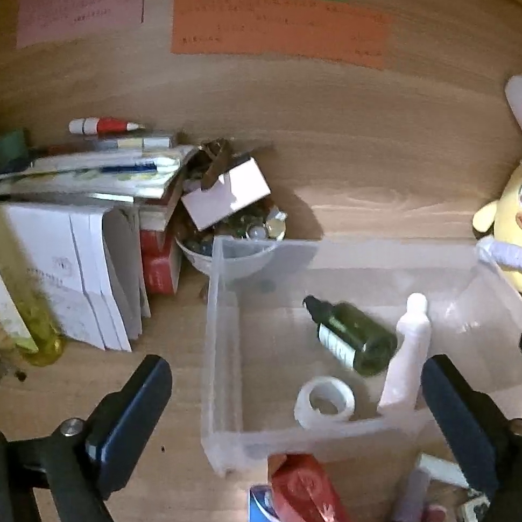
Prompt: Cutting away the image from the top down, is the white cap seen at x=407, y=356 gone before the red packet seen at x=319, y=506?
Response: yes

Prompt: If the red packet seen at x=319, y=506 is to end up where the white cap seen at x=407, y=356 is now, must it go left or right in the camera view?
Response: right

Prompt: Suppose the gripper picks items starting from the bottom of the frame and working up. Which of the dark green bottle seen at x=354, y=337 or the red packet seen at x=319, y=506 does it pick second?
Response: the dark green bottle

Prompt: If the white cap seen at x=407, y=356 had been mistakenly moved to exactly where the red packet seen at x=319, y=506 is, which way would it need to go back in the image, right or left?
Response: right

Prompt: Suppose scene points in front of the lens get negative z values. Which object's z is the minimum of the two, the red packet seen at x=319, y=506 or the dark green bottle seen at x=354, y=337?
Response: the dark green bottle

